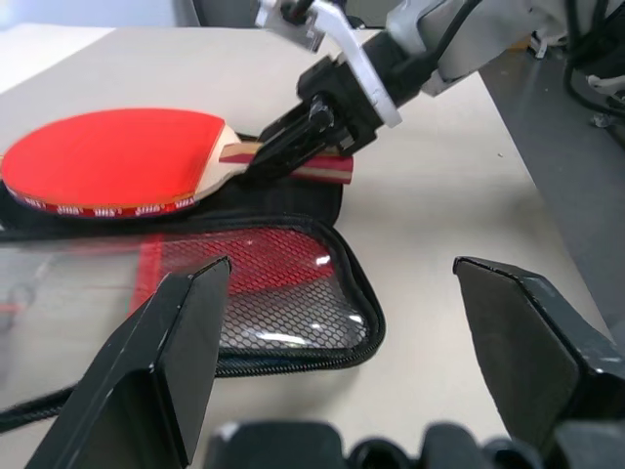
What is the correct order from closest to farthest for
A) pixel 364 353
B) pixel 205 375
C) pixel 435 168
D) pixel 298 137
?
pixel 205 375 < pixel 364 353 < pixel 298 137 < pixel 435 168

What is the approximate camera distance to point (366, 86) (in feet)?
0.748

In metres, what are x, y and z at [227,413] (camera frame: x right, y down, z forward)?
(-0.041, 0.086, 0.185)

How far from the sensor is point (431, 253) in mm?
259

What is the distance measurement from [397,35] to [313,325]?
0.589ft

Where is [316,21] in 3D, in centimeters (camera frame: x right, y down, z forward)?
(0.2, -12.0, 21.6)

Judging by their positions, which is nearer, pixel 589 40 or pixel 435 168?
pixel 589 40

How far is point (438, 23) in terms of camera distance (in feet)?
0.730

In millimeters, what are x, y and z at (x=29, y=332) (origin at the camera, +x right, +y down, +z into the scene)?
(-168, 58, 226)

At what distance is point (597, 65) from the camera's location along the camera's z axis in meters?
0.236

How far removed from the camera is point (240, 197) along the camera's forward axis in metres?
0.278

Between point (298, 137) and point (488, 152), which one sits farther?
point (488, 152)

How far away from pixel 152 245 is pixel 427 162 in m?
0.234

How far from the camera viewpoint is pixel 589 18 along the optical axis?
21.5cm

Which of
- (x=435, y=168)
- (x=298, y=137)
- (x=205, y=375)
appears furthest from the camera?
(x=435, y=168)

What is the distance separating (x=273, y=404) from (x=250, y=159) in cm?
16.4

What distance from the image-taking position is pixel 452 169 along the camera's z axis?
0.331 metres

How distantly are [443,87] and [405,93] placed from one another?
0.030 metres

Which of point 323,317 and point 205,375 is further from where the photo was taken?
point 323,317

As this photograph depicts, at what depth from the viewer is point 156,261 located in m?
0.242

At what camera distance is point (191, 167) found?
0.275 meters

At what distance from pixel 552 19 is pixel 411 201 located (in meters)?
0.140

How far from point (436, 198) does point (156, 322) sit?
0.269 metres
